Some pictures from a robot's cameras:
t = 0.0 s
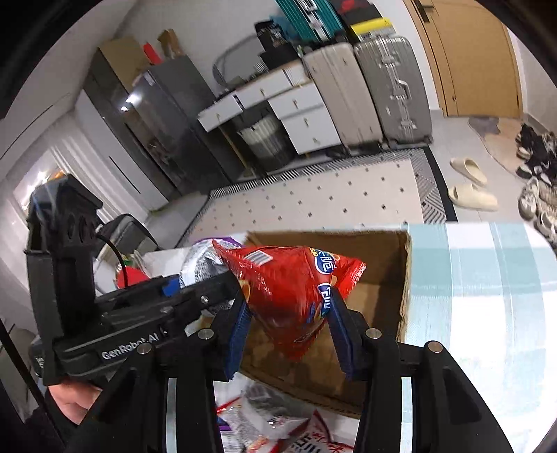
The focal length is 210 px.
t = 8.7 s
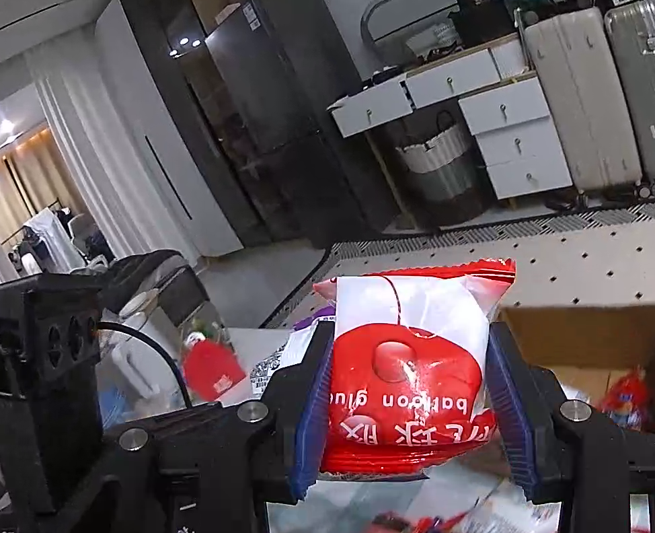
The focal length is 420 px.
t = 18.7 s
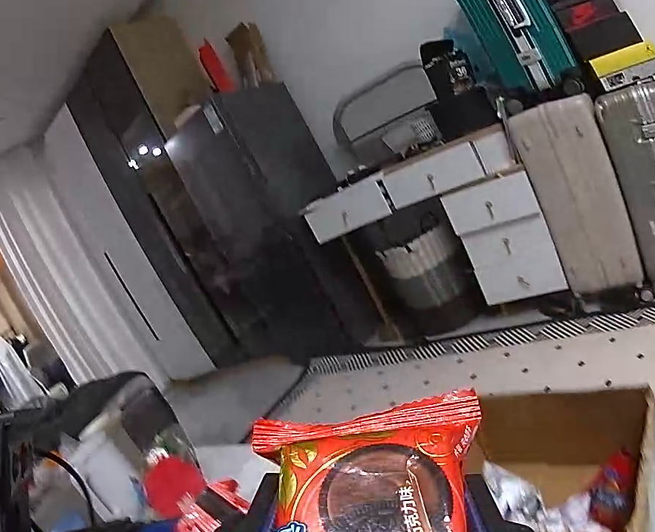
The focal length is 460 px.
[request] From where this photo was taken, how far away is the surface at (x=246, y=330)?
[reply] 3.06 metres
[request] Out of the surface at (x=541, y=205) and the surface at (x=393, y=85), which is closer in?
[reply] the surface at (x=541, y=205)
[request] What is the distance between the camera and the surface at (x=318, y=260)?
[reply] 2.43 metres
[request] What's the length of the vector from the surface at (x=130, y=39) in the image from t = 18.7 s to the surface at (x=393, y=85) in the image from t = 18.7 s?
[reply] 1.82 metres
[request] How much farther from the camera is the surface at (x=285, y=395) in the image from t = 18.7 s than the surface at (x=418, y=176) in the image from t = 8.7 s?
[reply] 0.34 metres
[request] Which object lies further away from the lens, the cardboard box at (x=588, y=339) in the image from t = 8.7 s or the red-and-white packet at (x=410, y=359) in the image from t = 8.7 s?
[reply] the cardboard box
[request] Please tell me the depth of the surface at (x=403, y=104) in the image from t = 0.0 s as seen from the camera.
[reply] 1.06 metres
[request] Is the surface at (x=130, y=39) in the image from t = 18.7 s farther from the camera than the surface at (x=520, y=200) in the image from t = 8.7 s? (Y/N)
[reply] Y
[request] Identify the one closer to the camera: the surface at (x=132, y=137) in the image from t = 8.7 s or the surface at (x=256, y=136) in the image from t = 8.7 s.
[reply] the surface at (x=256, y=136) in the image from t = 8.7 s
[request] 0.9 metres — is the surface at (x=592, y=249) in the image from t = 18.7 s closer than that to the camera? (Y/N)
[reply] N
